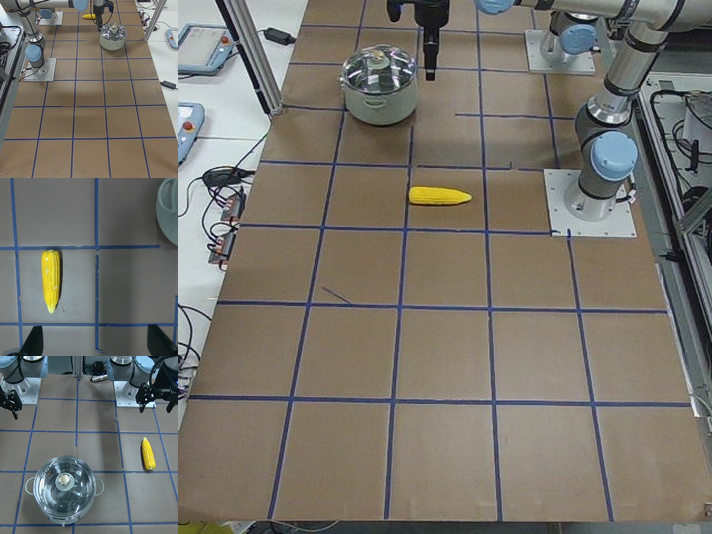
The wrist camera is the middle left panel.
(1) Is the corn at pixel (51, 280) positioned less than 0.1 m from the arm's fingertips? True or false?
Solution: false
